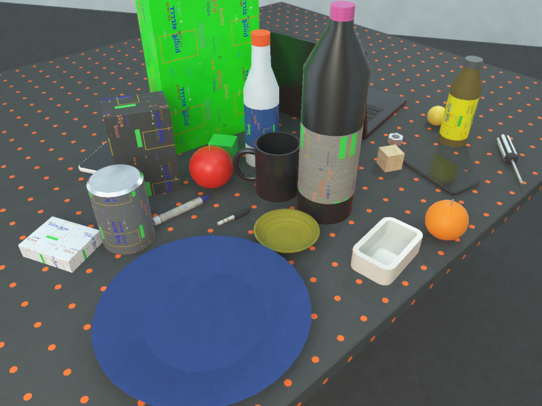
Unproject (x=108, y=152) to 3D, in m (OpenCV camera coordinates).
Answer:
(-0.300, -0.093, 0.868)

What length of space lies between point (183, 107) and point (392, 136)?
40.1cm

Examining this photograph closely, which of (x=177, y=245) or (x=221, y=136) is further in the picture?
(x=221, y=136)

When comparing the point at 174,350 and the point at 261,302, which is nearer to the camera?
the point at 174,350

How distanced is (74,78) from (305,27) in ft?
2.330

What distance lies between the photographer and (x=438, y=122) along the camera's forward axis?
94.9 centimetres

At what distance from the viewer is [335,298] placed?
60.6 centimetres

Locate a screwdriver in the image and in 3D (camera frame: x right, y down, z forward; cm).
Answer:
(509,152), at (42.9, -9.1, 84.7)

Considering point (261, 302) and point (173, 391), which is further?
point (261, 302)

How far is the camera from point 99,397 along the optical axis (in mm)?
498

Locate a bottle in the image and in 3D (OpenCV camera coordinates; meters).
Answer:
(260, 93), at (-0.017, -0.176, 0.757)

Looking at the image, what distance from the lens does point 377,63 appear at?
1232 millimetres

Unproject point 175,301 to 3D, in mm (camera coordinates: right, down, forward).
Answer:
(-122, 125, 596)

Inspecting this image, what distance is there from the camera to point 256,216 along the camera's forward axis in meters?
0.735

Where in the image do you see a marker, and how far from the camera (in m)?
(179, 210), 0.732 m

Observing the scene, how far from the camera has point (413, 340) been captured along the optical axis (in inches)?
52.39

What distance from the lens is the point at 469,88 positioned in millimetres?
831

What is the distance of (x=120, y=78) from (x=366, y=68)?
0.755 metres

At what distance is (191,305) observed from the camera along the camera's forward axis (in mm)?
591

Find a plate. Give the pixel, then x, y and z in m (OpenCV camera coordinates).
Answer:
(201, 322), at (-0.084, 0.145, 0.571)

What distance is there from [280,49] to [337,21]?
1.066 ft
